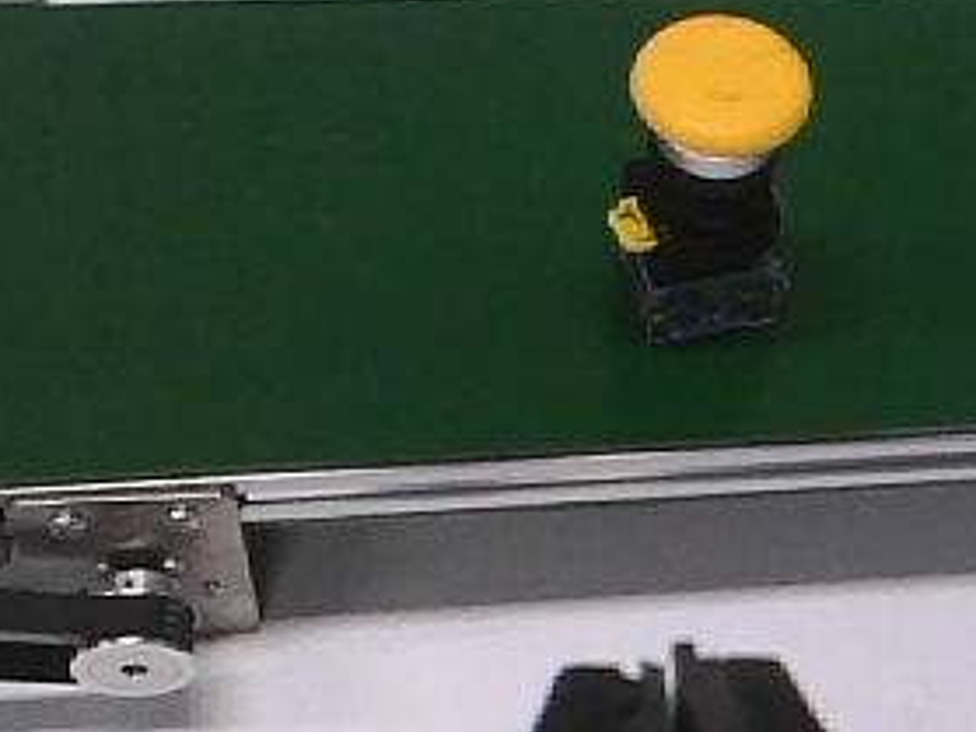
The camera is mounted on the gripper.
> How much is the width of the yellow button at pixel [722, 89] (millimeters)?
Roughly 38 millimeters
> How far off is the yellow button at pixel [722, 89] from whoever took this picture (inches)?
Roughly 14.1 inches
